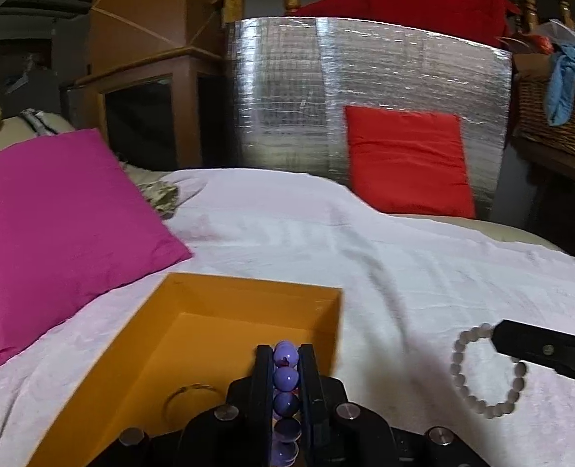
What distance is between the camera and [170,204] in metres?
0.603

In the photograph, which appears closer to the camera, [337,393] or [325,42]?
[337,393]

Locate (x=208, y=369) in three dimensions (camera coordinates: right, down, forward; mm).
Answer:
(-80, 135, 277)

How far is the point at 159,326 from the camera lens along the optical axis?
312mm

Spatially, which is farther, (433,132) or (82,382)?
(433,132)

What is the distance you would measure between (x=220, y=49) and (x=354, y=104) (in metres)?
0.523

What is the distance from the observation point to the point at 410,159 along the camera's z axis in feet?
2.813

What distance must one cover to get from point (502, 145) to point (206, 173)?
3.360 ft

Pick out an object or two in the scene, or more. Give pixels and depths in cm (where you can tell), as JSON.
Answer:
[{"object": "purple bead bracelet", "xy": [286, 376]}, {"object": "white blanket", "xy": [380, 257], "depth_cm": 49.4}]

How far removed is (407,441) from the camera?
0.210ft

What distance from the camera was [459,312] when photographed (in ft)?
1.151

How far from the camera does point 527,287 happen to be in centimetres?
39.7

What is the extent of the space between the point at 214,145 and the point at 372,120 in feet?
1.760

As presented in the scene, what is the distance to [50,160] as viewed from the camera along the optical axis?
1.323 feet

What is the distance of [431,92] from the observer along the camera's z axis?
89.0cm

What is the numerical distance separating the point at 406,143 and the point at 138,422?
37.60 inches

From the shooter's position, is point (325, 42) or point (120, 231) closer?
point (120, 231)

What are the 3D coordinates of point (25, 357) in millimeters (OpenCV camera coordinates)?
(-353, 150, 269)
